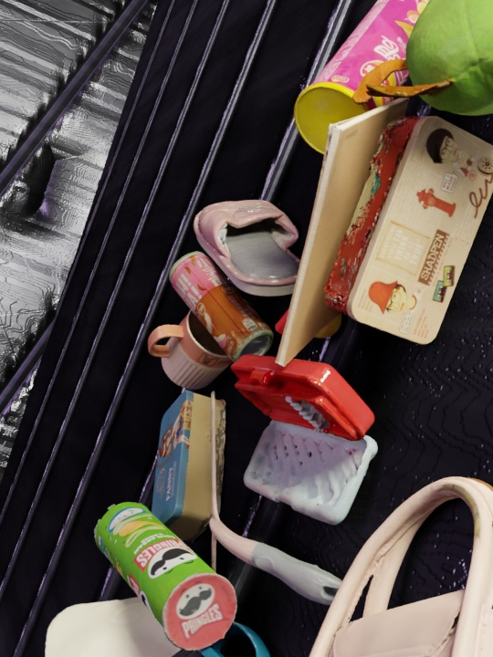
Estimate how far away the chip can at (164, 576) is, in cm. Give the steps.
Opposite edges: (116, 503), (220, 639)
Physical size across the line of sight ≈ 17.2 cm
Size in the image = sqrt((220 - 116)^2 + (639 - 503)^2) = 171 px
Focal length ≈ 840 px
Distance = focal length * physical size / size in the image = 840 * 17.2 / 171 = 84.5 cm
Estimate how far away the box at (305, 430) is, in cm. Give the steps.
Opposite edges: (306, 360), (306, 515)
Physical size across the line of sight ≈ 14.2 cm
Size in the image = 515 - 360 = 155 px
Distance = focal length * physical size / size in the image = 840 * 14.2 / 155 = 77.0 cm
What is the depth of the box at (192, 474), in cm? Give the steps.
Opposite edges: (198, 393), (184, 540)
Physical size across the line of sight ≈ 17.9 cm
Size in the image = sqrt((198 - 184)^2 + (540 - 393)^2) = 148 px
Distance = focal length * physical size / size in the image = 840 * 17.9 / 148 = 101.6 cm
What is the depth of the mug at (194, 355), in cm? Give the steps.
Opposite edges: (161, 325), (209, 384)
Physical size across the line of sight ≈ 9.6 cm
Size in the image = sqrt((209 - 161)^2 + (384 - 325)^2) = 76 px
Distance = focal length * physical size / size in the image = 840 * 9.6 / 76 = 106.1 cm
